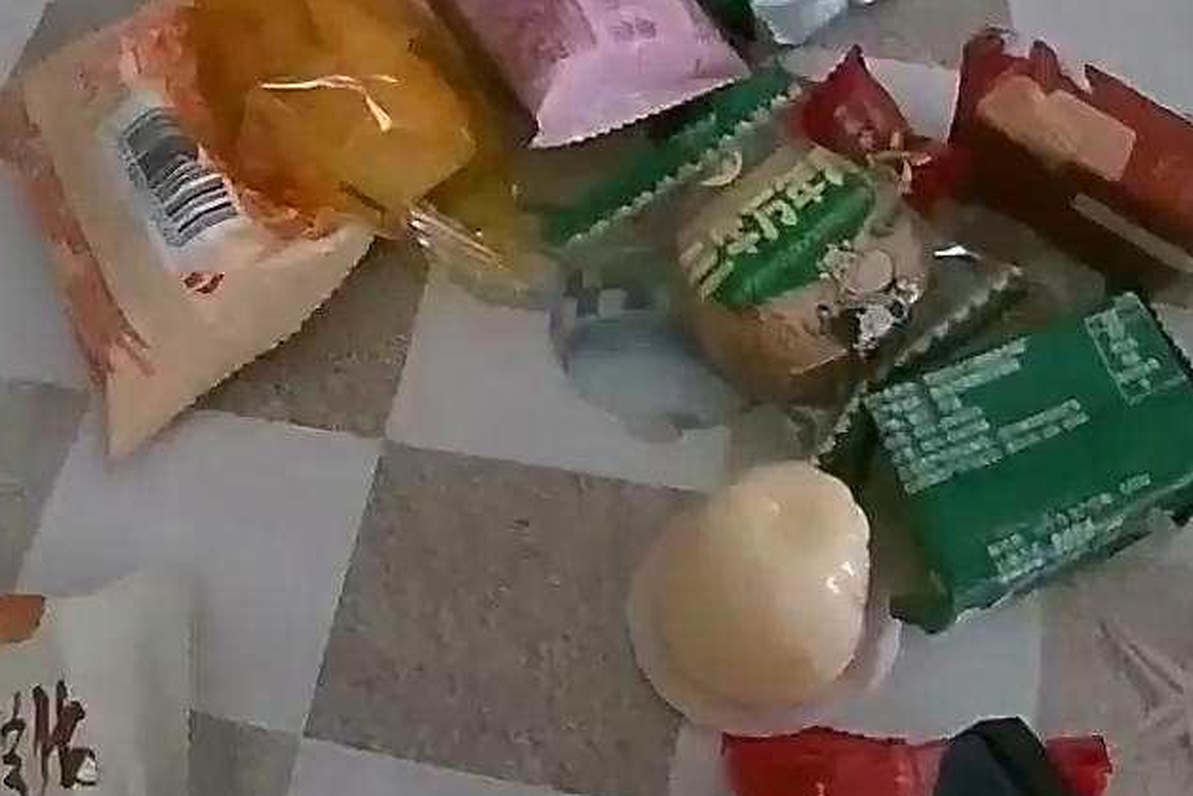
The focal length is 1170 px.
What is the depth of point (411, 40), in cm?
22.1
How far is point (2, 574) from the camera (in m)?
0.22
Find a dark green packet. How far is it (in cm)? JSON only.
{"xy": [1049, 467], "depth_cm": 18.1}
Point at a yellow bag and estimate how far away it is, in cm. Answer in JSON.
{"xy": [316, 58], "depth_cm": 22.1}
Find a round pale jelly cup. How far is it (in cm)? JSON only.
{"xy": [754, 591], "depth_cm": 17.1}
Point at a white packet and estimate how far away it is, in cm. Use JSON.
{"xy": [21, 734], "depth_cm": 18.4}
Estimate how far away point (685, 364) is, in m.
0.23
